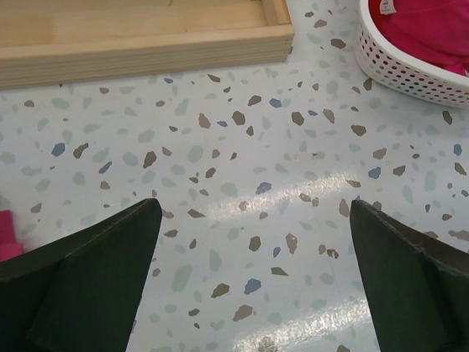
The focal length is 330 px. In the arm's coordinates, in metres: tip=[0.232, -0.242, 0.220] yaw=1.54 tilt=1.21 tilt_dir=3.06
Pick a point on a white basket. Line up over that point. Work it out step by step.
White basket: at (408, 75)
Spot straight below the gripper: (238, 249)
Gap right in the image ≈ 0.186 m
Gap up in the image ≈ 0.190 m
Image right, in the arm's axes = (cos(yaw), sin(yaw)) = (cos(1.54), sin(1.54)) = (0.031, 1.000)
Image up, in the arm's axes = (-sin(yaw), cos(yaw)) = (-1.000, 0.031)
Move = gap right * image right + gap up * image up = 0.186 * (0.031, 1.000) + 0.190 * (-1.000, 0.031) = (-0.184, 0.192) m
Target = tip + move = (0.232, -0.242) + (-0.184, 0.192) = (0.048, -0.050) m
Distance to move = sqrt((-0.184)^2 + 0.192^2) = 0.266 m
Lined up before the move (within 0.02 m)? 0.266 >= 0.02, so no
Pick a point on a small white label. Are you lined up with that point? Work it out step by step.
Small white label: at (387, 7)
Spot straight below the gripper: (238, 249)
Gap right in the image ≈ 0.156 m
Gap up in the image ≈ 0.257 m
Image right, in the arm's axes = (cos(yaw), sin(yaw)) = (cos(1.54), sin(1.54)) = (0.031, 1.000)
Image up, in the arm's axes = (-sin(yaw), cos(yaw)) = (-1.000, 0.031)
Move = gap right * image right + gap up * image up = 0.156 * (0.031, 1.000) + 0.257 * (-1.000, 0.031) = (-0.252, 0.164) m
Target = tip + move = (0.232, -0.242) + (-0.252, 0.164) = (-0.020, -0.078) m
Distance to move = sqrt((-0.252)^2 + 0.164^2) = 0.301 m
Lined up (within 0.02 m)? 0.301 >= 0.02, so no
